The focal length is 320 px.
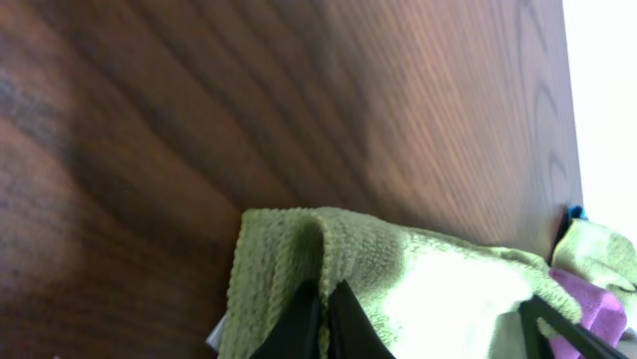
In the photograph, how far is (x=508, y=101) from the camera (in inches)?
9.23

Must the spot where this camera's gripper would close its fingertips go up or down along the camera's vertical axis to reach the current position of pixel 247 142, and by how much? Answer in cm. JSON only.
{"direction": "up", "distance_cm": 4.5}

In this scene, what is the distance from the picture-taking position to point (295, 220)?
0.314ft

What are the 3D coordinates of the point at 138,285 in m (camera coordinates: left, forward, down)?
(0.044, 0.077, 0.025)

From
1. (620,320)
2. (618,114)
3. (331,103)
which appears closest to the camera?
(331,103)

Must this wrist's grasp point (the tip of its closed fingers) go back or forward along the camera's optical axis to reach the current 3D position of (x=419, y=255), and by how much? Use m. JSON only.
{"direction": "forward", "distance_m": 0.049}

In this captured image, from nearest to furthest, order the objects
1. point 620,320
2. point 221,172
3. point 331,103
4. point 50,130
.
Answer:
point 50,130 → point 221,172 → point 331,103 → point 620,320

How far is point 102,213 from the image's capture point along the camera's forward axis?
0.230 ft

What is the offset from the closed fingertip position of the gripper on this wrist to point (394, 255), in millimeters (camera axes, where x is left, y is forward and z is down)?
(-30, 34, -4)

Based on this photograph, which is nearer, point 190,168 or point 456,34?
point 190,168

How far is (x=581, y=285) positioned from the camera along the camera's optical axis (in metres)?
0.348

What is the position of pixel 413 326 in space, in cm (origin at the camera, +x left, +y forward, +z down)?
(-4.6, 16.1, 7.3)

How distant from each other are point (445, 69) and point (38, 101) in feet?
0.535

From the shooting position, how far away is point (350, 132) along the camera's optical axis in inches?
4.80

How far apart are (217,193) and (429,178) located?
0.382ft

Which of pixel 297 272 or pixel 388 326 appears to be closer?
pixel 297 272

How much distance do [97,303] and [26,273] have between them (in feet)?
0.049

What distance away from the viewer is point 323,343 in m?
0.076

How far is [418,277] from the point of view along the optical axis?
14.9 cm

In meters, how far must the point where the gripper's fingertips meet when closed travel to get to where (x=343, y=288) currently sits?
0.014

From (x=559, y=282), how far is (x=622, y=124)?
0.773 feet

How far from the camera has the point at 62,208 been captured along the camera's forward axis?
0.215ft

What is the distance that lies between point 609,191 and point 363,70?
2.029 ft

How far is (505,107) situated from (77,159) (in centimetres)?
25.1

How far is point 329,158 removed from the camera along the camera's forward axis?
11.6 cm

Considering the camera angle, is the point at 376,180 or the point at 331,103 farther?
the point at 376,180

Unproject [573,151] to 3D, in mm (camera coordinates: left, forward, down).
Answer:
(-342, 433, -39)
